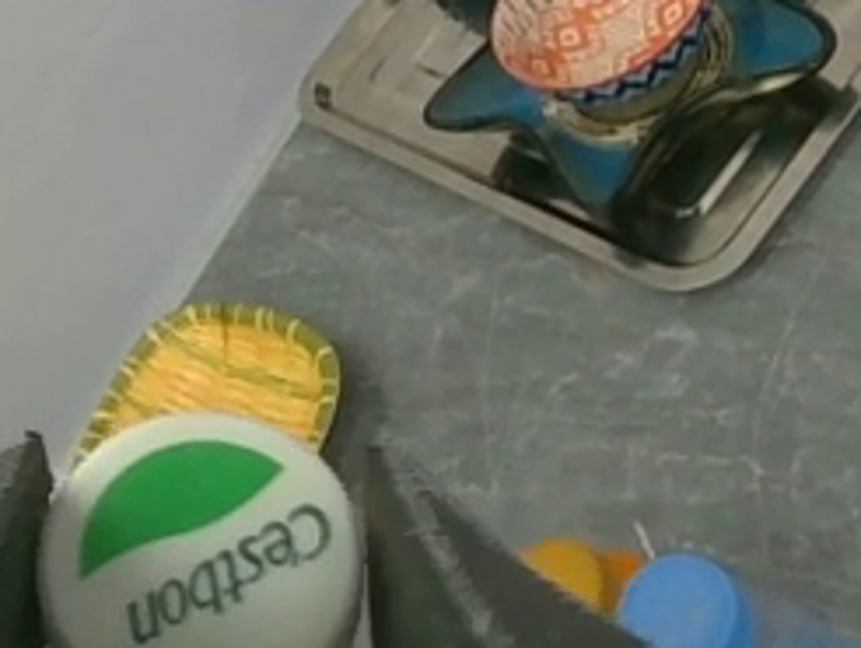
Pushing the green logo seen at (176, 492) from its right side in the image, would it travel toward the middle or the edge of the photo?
the edge
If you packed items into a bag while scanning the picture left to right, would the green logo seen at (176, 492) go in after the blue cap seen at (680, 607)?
no
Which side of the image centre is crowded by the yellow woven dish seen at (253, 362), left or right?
left
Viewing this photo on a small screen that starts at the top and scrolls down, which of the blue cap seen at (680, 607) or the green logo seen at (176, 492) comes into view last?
the blue cap
